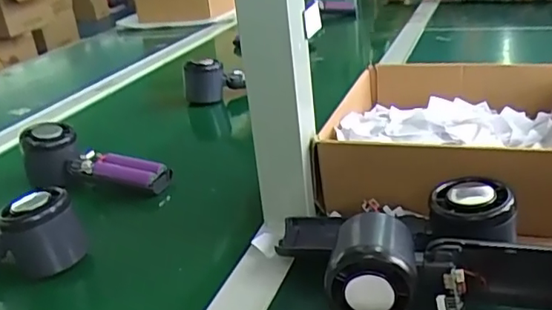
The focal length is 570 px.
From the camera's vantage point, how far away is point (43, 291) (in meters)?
0.462

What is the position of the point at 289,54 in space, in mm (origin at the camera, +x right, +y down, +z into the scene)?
(10, -71, 405)

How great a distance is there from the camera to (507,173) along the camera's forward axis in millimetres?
400

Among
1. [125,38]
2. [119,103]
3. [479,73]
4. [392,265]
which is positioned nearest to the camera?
[392,265]

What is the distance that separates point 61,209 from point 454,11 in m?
0.991

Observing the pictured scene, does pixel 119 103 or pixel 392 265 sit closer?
pixel 392 265

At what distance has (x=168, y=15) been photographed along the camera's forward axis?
1.434m

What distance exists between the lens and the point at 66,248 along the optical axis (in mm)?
462

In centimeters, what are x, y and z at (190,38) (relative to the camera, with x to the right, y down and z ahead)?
(-19.7, -26.7, 131.1)

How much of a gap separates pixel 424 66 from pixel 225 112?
0.322m

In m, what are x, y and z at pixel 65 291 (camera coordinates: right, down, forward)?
(-0.171, 0.112, 0.465)

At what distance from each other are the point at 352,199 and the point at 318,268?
0.236ft

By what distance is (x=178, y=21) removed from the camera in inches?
55.72

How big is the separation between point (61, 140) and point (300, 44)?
1.013ft

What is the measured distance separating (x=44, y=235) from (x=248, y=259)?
162 mm

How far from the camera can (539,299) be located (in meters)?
0.348

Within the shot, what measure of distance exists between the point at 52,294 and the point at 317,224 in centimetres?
22.2

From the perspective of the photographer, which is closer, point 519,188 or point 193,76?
point 519,188

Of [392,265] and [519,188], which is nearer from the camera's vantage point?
[392,265]

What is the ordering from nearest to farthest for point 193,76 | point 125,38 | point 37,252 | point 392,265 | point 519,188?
point 392,265 → point 519,188 → point 37,252 → point 193,76 → point 125,38

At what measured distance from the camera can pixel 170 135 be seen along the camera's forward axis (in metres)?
0.820

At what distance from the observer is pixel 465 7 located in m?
1.215

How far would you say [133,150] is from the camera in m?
0.839
